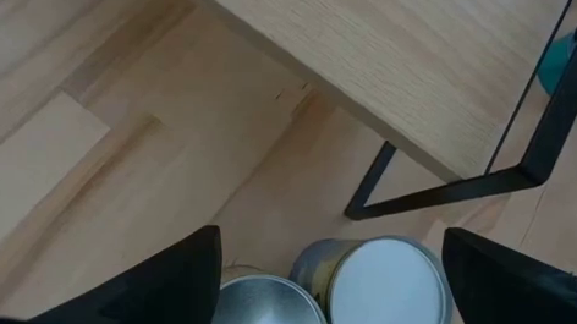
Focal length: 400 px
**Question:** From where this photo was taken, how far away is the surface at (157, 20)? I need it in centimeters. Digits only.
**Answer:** 30.1

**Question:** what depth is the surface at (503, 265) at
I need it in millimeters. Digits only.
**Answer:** 78

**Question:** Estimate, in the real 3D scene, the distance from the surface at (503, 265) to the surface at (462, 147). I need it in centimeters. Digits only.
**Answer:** 9.5

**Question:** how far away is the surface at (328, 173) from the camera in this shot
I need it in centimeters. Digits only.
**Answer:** 30.4

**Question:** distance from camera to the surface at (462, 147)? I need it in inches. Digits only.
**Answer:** 6.5

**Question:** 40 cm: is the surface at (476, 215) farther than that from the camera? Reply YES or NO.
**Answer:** NO

